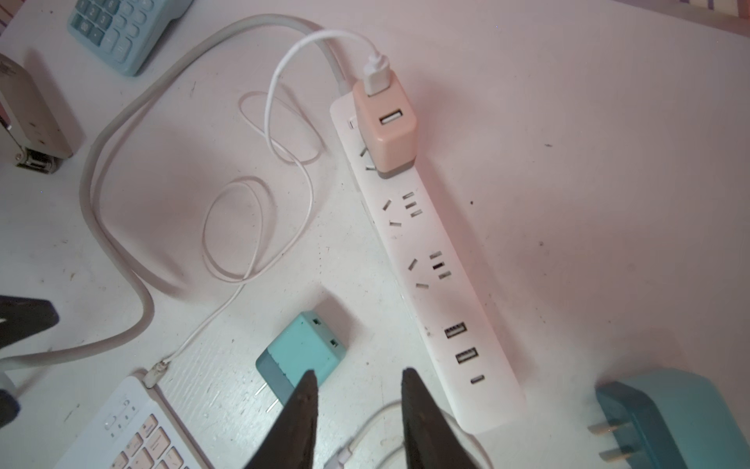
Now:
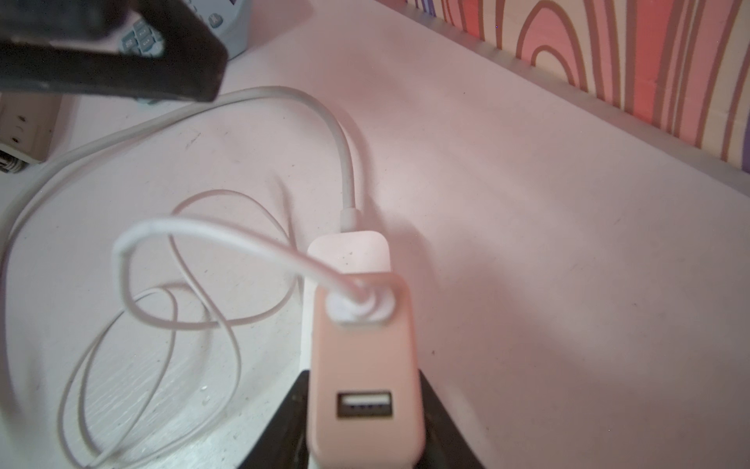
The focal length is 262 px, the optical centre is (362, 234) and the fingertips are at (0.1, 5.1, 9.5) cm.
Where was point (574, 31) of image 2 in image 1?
out of view
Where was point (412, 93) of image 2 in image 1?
out of view
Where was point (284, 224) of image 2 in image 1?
[298, 111]
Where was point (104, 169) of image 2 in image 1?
[134, 138]
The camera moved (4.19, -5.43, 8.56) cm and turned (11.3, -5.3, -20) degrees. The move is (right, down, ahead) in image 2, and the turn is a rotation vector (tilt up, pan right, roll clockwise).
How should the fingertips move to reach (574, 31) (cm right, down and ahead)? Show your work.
In image 1: out of view, so can't triangulate
Estimated depth ≈ 18.2 cm
Right of the camera ≈ 14.8 cm
Down from the camera ≈ -13.2 cm
From the fingertips = (right, down, depth) - fingertips = (14.8, -13.2, 18.2) - (0.1, 5.1, 9.5) = (14.7, -18.3, 8.7) cm
Between the fingers? no
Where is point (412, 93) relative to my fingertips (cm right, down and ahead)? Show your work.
In image 1: out of view, so can't triangulate
Estimated depth ≈ 19.6 cm
Right of the camera ≈ 3.8 cm
Down from the camera ≈ -9.8 cm
From the fingertips = (right, down, depth) - fingertips = (3.8, -9.8, 19.6) - (0.1, 5.1, 9.5) = (3.7, -14.9, 10.1) cm
Between the fingers? no
